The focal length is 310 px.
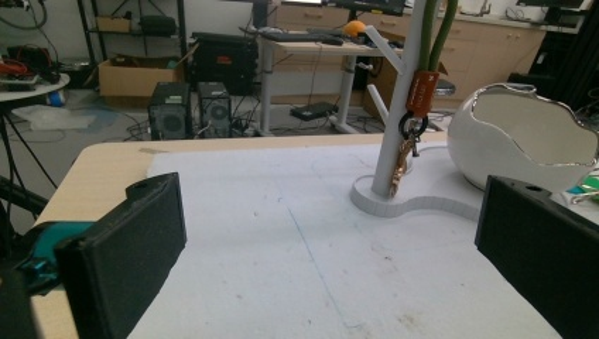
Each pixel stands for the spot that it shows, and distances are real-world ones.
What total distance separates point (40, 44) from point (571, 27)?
16.185ft

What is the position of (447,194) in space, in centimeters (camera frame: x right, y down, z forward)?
(15.4, 2.6, 32.0)

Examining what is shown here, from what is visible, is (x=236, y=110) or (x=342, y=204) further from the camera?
(x=236, y=110)

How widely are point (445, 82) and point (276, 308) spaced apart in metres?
2.091

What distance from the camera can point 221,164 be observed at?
358 millimetres

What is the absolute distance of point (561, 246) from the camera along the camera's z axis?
0.066 m

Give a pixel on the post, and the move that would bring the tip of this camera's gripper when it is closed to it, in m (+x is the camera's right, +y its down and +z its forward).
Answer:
(399, 106), offset (0.076, -0.061, 0.150)

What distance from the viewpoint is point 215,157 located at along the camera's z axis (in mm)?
371

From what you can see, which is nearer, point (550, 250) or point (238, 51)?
point (550, 250)

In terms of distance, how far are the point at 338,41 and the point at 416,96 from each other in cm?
140.2

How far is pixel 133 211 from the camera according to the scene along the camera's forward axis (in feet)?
0.215

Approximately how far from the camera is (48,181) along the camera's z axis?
1.397 meters

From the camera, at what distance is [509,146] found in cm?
28.0

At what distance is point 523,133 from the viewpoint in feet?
1.192

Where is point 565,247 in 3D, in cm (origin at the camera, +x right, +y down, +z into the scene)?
(5.7, 1.7, 6.5)

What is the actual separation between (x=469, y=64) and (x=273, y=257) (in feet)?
10.945

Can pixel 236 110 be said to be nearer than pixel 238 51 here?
Yes

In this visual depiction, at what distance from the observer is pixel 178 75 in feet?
7.573
